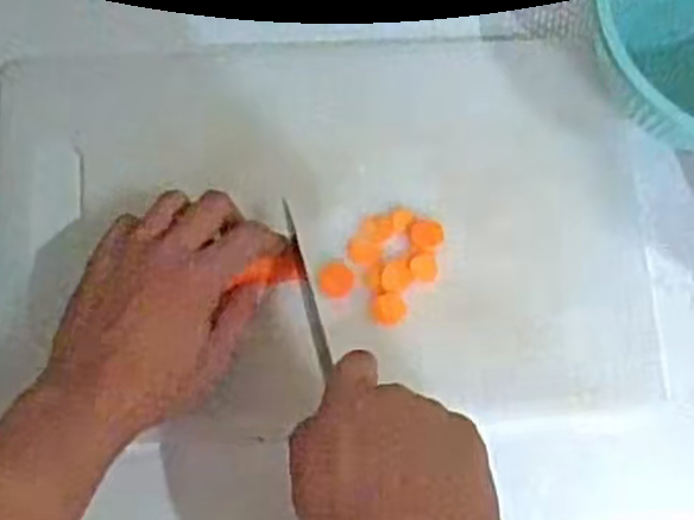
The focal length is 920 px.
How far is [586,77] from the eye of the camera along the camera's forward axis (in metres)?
0.598

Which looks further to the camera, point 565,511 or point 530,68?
point 530,68

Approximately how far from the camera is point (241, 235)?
1.691 ft

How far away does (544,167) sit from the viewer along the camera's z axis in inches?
22.88

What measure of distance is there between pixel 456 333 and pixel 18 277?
27.0cm

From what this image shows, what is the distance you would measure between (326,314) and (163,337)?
116 millimetres

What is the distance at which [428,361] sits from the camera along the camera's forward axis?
1.806 feet

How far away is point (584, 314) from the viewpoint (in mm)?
561

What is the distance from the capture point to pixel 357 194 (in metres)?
0.582

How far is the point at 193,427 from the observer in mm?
535

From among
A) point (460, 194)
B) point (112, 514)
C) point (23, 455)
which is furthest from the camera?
point (460, 194)

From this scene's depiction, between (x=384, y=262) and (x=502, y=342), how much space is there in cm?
8.6

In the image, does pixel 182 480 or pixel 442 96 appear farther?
pixel 442 96

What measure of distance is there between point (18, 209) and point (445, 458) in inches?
12.48

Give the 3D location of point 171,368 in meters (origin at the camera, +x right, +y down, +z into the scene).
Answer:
(-0.091, 0.057, 0.477)

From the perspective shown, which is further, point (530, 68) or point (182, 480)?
point (530, 68)

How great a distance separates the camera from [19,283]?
56.1 centimetres

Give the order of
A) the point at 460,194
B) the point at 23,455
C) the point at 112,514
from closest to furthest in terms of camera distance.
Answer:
the point at 23,455, the point at 112,514, the point at 460,194

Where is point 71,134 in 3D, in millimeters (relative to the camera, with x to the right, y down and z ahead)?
(-177, -81, 589)

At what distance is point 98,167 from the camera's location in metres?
0.585

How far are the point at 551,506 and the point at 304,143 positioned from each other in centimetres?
26.8

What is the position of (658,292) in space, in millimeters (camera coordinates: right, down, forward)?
(191, 20, 571)

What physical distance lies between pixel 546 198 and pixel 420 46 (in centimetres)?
13.5
